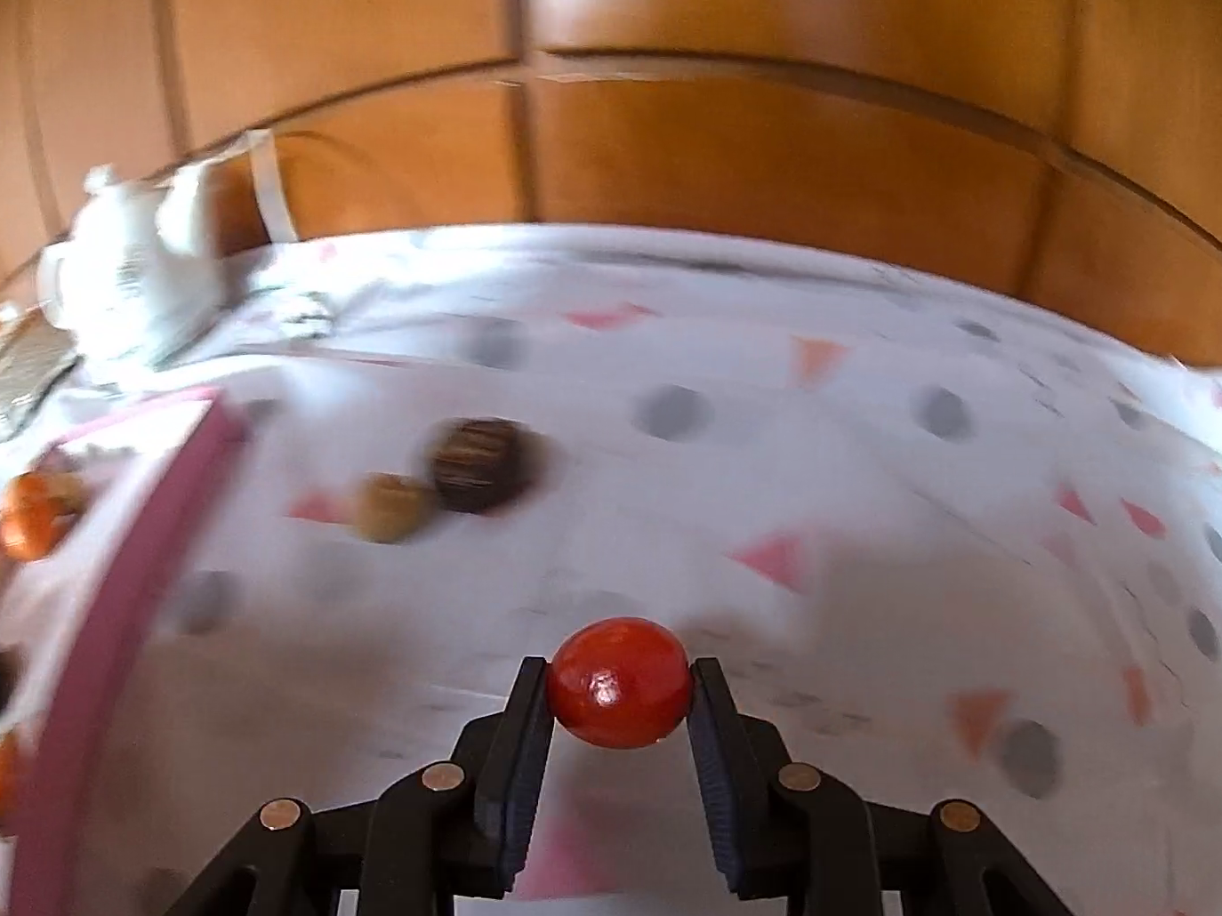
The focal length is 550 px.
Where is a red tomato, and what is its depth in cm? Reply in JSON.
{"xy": [618, 686], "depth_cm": 10.5}
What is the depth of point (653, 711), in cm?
10.5
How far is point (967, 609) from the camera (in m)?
0.171
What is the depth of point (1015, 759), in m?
0.131
